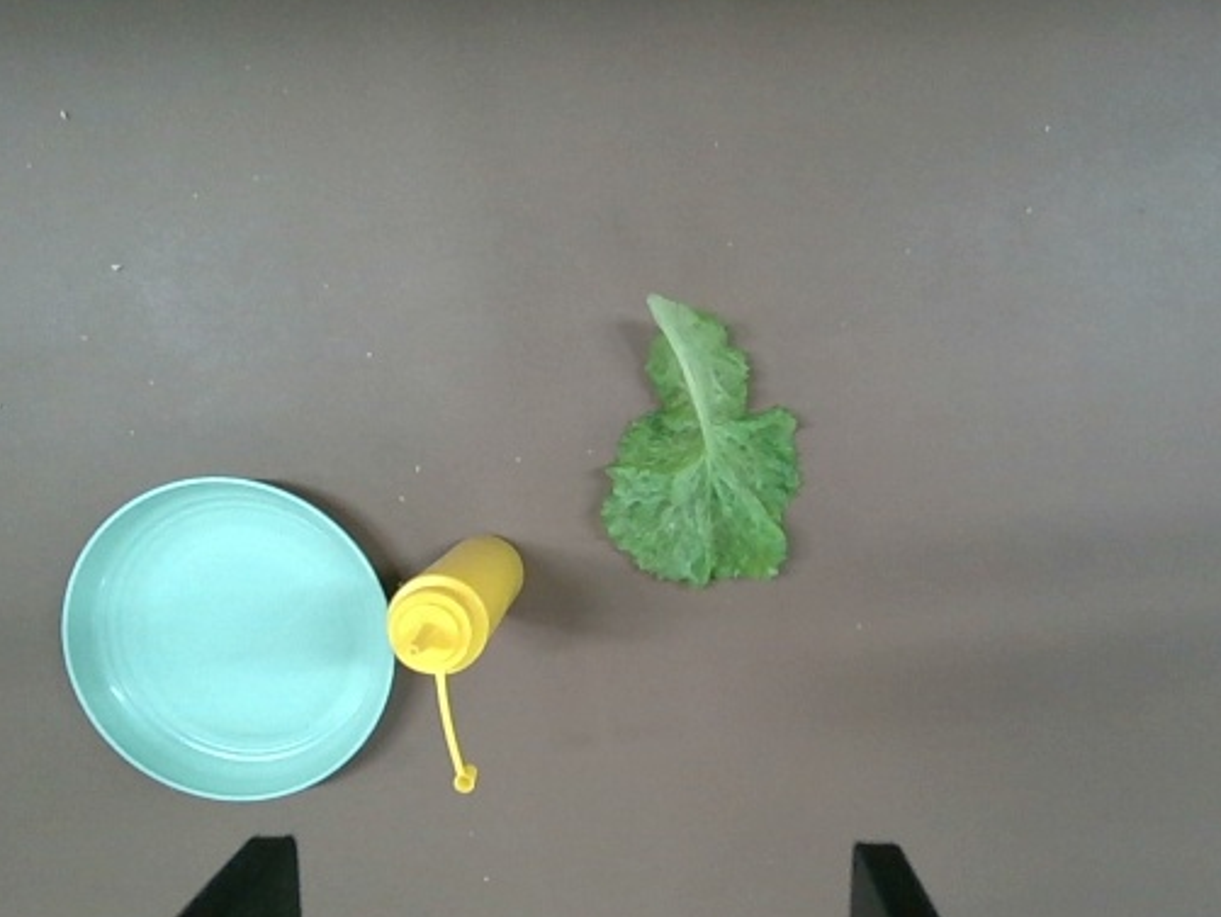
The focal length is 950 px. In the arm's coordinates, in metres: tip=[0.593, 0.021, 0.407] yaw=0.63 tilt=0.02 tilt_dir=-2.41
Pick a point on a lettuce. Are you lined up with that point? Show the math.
Lettuce: at (701, 456)
Spot straight below the gripper: (633, 542)
Gap right in the image ≈ 0.041 m
Gap up in the image ≈ 0.052 m
Image right, in the arm's axes = (cos(yaw), sin(yaw)) = (cos(0.63), sin(0.63)) = (0.808, 0.589)
Image up, in the arm's axes = (-sin(yaw), cos(yaw)) = (-0.589, 0.808)
Move = gap right × image right + gap up × image up = 0.041 × (0.808, 0.589) + 0.052 × (-0.589, 0.808) = (0.003, 0.066) m
New position = tip + move = (0.593, 0.021) + (0.003, 0.066) = (0.596, 0.087) m
Distance to move = √(0.003² + 0.066²) = 0.066 m
Lined up (within 0.02 m)? 0.066 ≥ 0.02, so no
